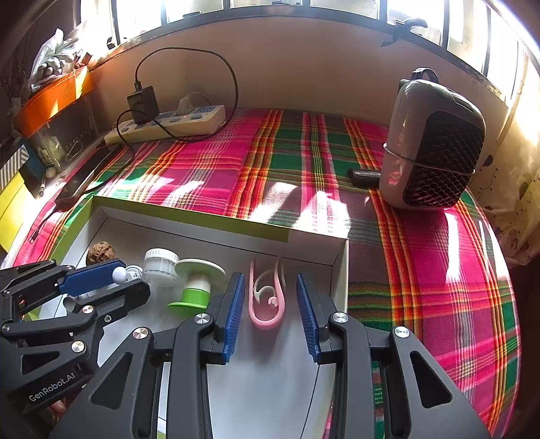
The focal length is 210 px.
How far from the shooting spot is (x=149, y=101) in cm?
28.2

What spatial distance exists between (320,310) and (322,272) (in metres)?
0.06

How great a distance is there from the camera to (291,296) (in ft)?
0.44

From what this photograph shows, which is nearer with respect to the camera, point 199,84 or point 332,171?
point 332,171

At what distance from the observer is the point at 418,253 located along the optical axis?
0.503 feet

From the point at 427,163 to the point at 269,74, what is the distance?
12.43 inches

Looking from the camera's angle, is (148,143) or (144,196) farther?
(148,143)

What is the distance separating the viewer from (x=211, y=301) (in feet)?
0.30

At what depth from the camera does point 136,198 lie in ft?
0.65

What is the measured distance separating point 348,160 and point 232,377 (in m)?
0.26

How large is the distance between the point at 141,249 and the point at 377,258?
0.660ft

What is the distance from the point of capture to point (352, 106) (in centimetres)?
32.7

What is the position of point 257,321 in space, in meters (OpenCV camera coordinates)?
(-0.006, 0.053, 0.108)

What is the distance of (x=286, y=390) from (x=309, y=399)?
1.6 centimetres

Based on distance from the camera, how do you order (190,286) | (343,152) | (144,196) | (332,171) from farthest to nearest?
(343,152)
(332,171)
(144,196)
(190,286)

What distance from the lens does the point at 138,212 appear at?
0.16 meters

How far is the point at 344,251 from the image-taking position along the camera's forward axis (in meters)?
0.12

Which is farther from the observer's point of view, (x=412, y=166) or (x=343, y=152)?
(x=343, y=152)

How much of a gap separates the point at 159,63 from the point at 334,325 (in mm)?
505

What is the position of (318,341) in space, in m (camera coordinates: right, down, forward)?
(0.019, 0.044, 0.069)

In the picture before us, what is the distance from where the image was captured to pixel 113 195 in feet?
0.68

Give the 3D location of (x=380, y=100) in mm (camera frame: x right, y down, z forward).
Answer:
(215, -241, 300)

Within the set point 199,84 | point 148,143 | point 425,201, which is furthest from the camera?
point 199,84
